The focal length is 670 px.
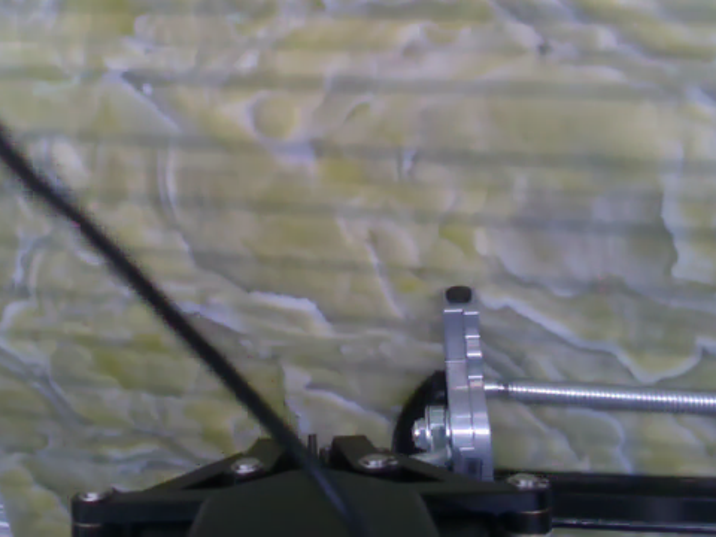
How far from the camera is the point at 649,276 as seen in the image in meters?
0.421

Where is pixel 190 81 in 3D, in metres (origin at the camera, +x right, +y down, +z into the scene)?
(-0.103, -0.115, 0.409)

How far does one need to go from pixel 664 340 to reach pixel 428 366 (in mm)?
149

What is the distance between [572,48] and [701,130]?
0.085 metres

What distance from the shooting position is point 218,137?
42.1 centimetres

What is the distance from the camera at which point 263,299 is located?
465 mm

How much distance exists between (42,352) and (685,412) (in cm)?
45.8

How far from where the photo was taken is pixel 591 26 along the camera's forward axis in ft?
1.209

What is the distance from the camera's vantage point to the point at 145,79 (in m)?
0.412

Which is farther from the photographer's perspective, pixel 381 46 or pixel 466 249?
pixel 466 249

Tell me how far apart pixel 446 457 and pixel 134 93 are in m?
0.296

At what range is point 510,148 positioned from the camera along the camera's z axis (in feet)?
1.314

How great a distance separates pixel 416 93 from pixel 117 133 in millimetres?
194

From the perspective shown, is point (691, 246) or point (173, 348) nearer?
point (691, 246)

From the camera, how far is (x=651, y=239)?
0.412 m

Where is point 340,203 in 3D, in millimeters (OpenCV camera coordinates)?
(-11, -41, 429)

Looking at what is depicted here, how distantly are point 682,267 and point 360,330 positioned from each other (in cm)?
20.3

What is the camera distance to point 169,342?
49.1 centimetres

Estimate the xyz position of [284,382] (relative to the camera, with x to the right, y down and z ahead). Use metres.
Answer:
(-0.054, 0.084, 0.492)

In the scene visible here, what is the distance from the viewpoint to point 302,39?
0.390m

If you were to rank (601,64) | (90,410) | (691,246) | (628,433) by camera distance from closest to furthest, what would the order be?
1. (601,64)
2. (691,246)
3. (628,433)
4. (90,410)

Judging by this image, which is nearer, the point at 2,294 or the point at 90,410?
the point at 2,294

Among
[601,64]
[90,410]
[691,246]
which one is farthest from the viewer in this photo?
[90,410]
